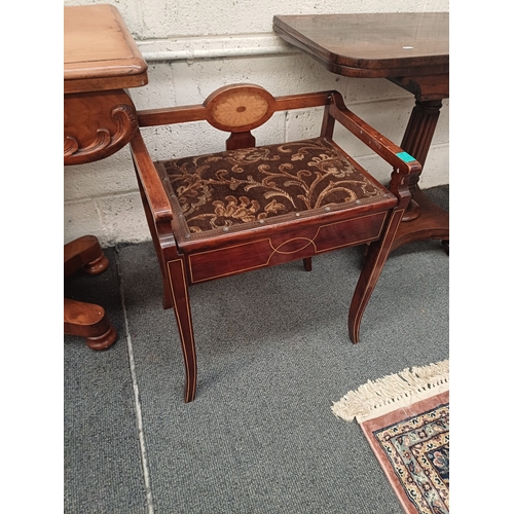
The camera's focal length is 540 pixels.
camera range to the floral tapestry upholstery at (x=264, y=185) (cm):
115
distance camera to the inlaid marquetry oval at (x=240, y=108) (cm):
121
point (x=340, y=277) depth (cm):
162
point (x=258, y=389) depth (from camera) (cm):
131
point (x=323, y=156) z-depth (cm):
126
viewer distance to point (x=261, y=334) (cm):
143
